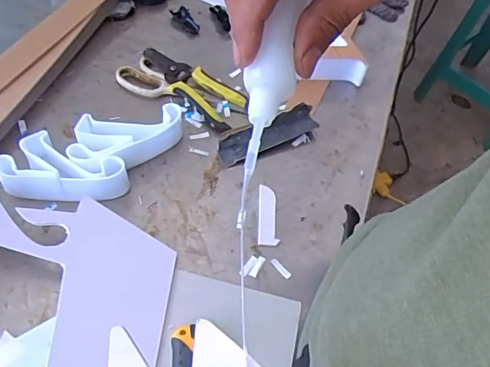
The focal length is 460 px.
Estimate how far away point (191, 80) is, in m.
0.617
